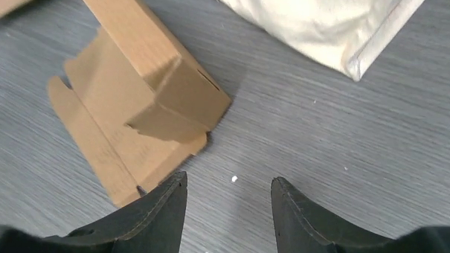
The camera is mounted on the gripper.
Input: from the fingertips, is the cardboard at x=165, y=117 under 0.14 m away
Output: yes
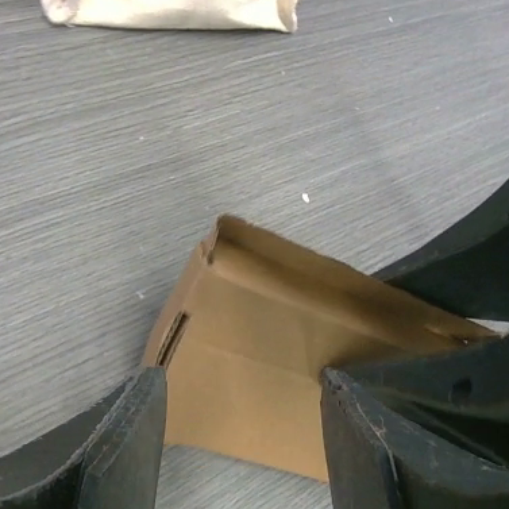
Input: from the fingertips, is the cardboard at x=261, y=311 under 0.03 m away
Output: no
